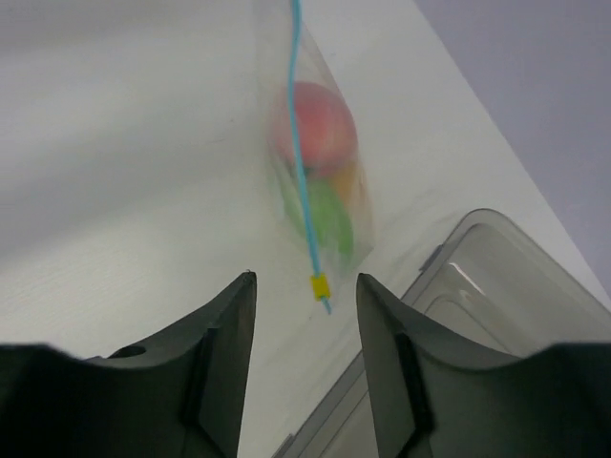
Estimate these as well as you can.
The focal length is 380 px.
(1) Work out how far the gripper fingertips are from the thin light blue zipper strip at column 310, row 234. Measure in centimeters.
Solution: 28.4
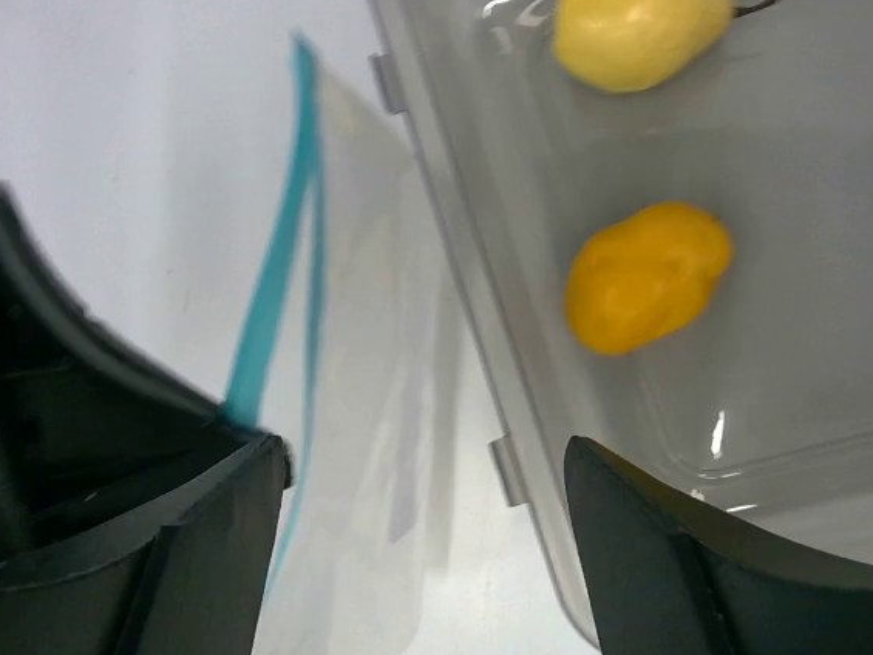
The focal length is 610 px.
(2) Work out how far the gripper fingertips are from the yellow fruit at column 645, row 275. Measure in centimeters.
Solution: 20.4
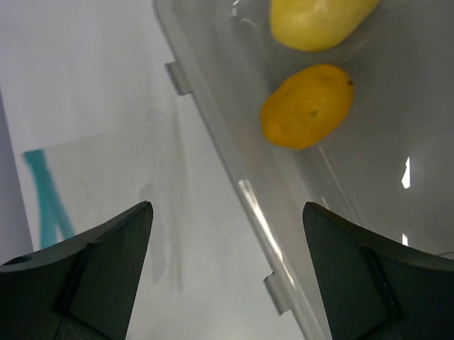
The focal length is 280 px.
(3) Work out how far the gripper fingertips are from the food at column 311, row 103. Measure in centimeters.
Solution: 13.0
